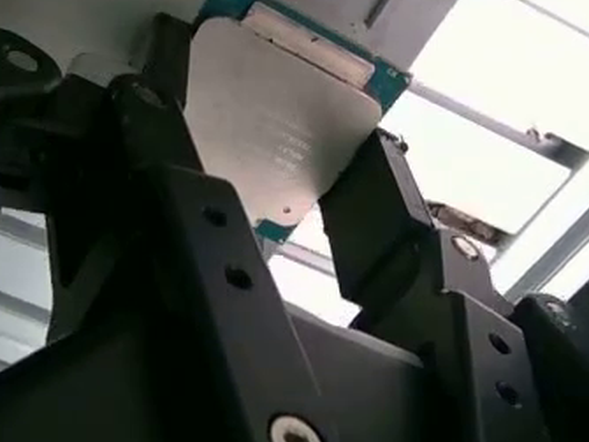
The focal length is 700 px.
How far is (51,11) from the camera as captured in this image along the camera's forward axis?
194mm

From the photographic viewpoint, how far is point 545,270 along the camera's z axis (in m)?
0.268

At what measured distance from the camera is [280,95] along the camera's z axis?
144 mm

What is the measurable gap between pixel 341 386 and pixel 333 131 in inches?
2.93

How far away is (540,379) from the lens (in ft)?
0.374

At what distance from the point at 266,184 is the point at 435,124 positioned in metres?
0.091

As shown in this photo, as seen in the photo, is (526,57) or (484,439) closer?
(484,439)

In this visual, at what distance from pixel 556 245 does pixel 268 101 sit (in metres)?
0.156

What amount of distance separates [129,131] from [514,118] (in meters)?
0.161

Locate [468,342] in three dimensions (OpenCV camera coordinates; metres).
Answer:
(0.023, 0.016, 0.097)

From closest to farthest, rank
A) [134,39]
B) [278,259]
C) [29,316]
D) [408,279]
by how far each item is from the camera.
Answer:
[408,279]
[134,39]
[278,259]
[29,316]

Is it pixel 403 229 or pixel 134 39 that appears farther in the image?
pixel 134 39

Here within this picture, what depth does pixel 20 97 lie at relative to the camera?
9.5 cm

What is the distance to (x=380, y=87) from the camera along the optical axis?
0.481ft

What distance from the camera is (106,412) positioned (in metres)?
0.068

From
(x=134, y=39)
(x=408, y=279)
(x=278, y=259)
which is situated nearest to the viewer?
(x=408, y=279)

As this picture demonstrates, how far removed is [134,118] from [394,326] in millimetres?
54

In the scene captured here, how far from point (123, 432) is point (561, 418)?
0.070 metres

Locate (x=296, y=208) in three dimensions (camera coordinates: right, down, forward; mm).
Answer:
(0, -3, 163)

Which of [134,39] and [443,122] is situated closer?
[134,39]

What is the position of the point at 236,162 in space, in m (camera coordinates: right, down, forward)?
(-0.013, -0.013, 0.153)

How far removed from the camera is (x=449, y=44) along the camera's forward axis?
21.1 cm

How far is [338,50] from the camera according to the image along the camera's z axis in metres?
0.142
